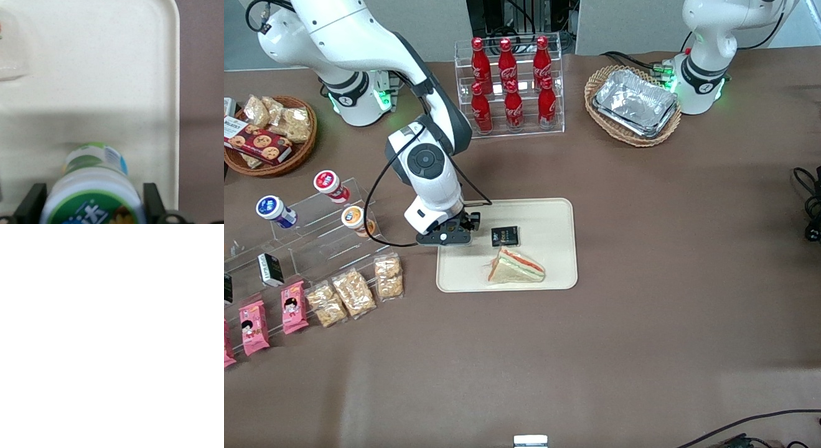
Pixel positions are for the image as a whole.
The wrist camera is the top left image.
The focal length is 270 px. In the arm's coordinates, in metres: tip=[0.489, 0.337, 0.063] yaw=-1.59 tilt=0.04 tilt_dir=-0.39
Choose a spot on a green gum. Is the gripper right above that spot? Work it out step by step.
Green gum: pixel (92, 222)
Going straight down, the gripper lands at: (96, 192)
Offset right in the image ≈ -0.001 m
Offset up in the image ≈ -0.004 m
Image right, in the arm's axes = (cos(yaw), sin(yaw)) = (cos(-1.59), sin(-1.59)) = (-0.019, -1.000)
Image up, in the arm's axes = (-sin(yaw), cos(yaw)) = (1.000, -0.019)
Move = offset right × image right + offset up × image up = -0.001 × (-0.019, -1.000) + (-0.004) × (1.000, -0.019) = (-0.004, 0.001) m
Goal = tip + move = (0.489, 0.337) + (-0.004, 0.001) = (0.485, 0.338) m
Distance to move = √((-0.004)² + 0.001²) = 0.004 m
Lined up (within 0.02 m)? 0.004 < 0.02, so yes
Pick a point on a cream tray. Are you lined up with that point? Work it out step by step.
Cream tray: pixel (96, 60)
Going straight down, the gripper lands at: (96, 192)
Offset right in the image ≈ -0.002 m
Offset up in the image ≈ 0.081 m
Image right, in the arm's axes = (cos(yaw), sin(yaw)) = (cos(-1.59), sin(-1.59)) = (-0.019, -1.000)
Image up, in the arm's axes = (-sin(yaw), cos(yaw)) = (1.000, -0.019)
Move = offset right × image right + offset up × image up = -0.002 × (-0.019, -1.000) + 0.081 × (1.000, -0.019) = (0.081, 0.000) m
Goal = tip + move = (0.489, 0.337) + (0.081, 0.000) = (0.570, 0.337) m
Distance to move = √(0.081² + 0.000²) = 0.081 m
Lined up (within 0.02 m)? 0.081 ≥ 0.02, so no
